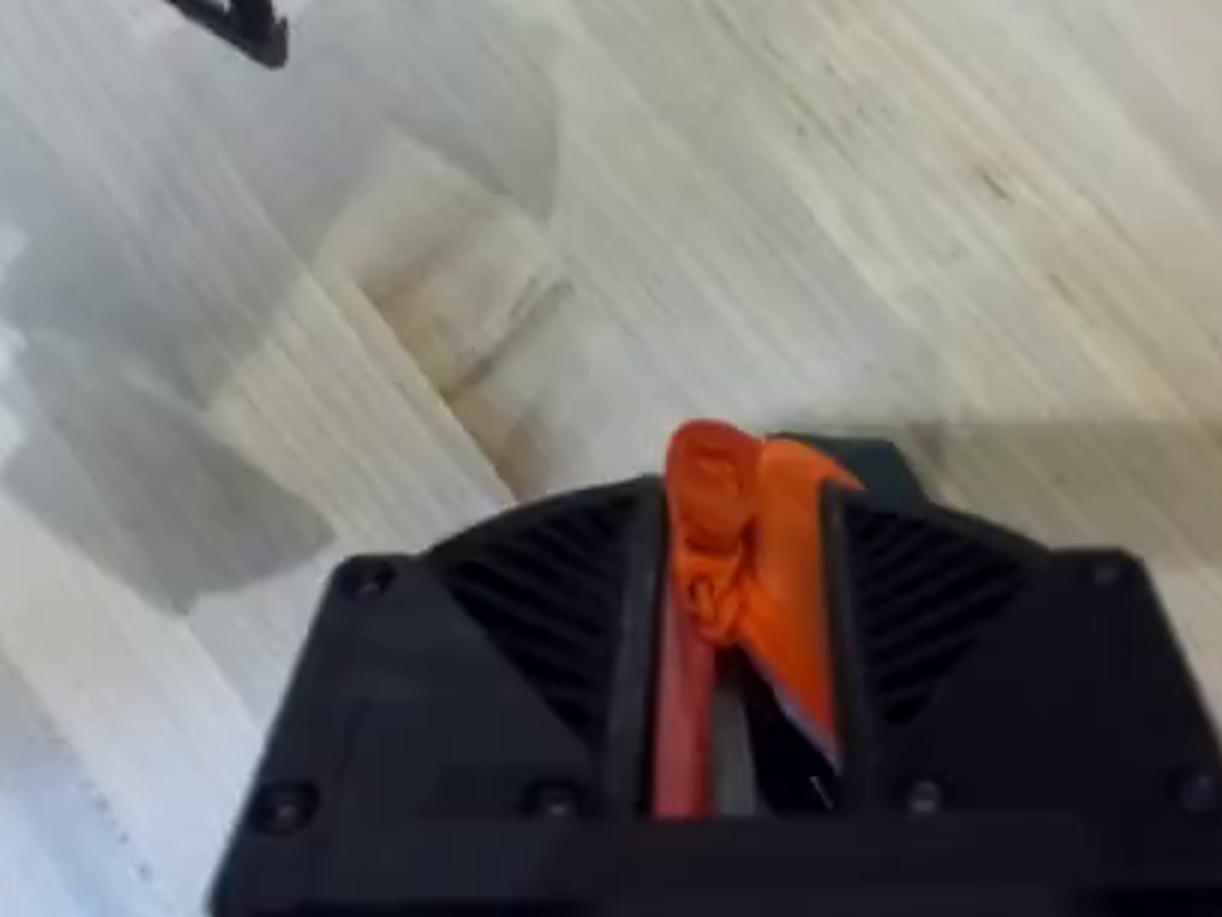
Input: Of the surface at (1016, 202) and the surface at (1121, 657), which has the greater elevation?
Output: the surface at (1121, 657)
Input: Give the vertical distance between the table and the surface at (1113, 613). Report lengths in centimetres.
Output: 16 centimeters
